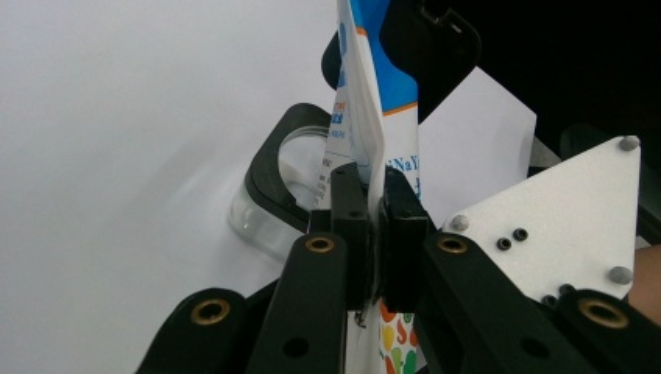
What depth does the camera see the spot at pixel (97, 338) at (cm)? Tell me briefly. The camera is 18.6 cm from the spot at pixel (97, 338).
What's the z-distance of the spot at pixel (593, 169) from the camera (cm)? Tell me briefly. The spot at pixel (593, 169) sits about 12.3 cm away.
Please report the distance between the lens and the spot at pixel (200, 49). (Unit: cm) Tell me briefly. About 29.4 cm from the camera.
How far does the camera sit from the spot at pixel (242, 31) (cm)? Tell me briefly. 32.3 cm.
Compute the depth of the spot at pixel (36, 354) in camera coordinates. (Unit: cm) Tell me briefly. The spot at pixel (36, 354) sits about 17.3 cm away.
